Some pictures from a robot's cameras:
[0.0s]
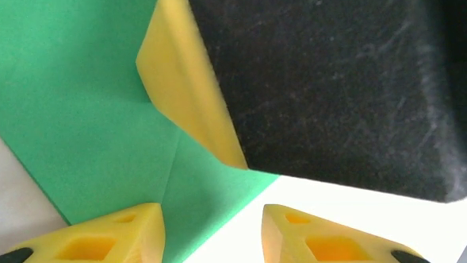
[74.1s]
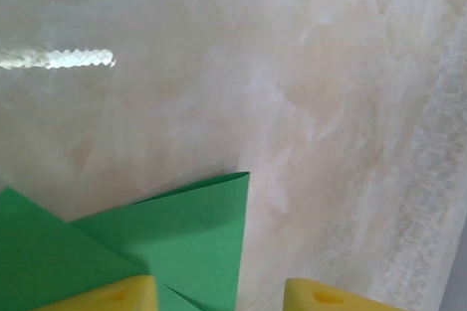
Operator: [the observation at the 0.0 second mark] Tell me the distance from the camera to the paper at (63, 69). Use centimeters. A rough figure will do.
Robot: ~8 cm
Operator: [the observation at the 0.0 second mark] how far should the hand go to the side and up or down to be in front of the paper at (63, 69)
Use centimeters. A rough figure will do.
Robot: left 4 cm, then up 5 cm
